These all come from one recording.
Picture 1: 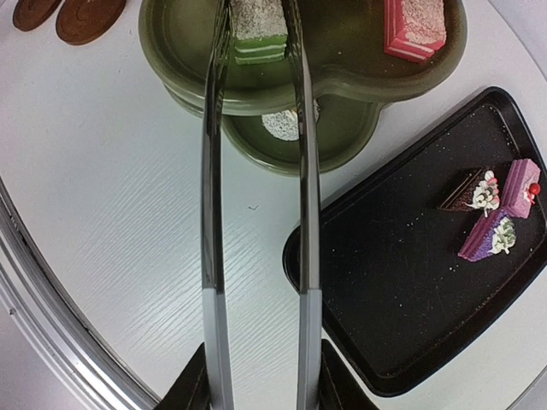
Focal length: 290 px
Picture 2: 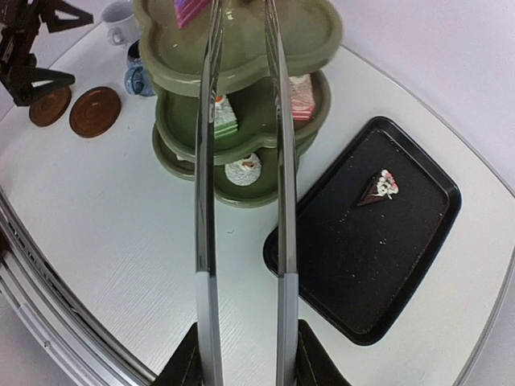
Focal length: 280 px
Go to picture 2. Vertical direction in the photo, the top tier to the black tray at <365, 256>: down.
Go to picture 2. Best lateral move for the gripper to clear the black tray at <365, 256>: left.
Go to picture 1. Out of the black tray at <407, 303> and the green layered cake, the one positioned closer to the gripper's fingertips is the green layered cake.
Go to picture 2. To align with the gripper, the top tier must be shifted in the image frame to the left.
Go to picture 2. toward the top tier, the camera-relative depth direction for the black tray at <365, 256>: closer
